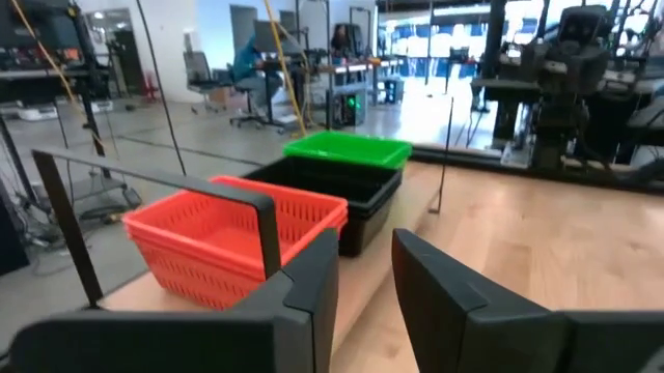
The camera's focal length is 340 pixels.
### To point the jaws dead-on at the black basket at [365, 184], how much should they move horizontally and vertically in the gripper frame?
3 cm to the right, 8 cm down

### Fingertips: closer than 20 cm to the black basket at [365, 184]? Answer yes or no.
No

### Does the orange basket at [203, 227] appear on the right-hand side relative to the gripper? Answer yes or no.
No

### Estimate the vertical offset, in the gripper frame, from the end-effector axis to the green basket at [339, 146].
6 cm down

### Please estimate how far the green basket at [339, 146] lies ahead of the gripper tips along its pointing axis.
42 cm

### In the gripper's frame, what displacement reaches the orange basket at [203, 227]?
14 cm to the left, 9 cm down, 20 cm forward

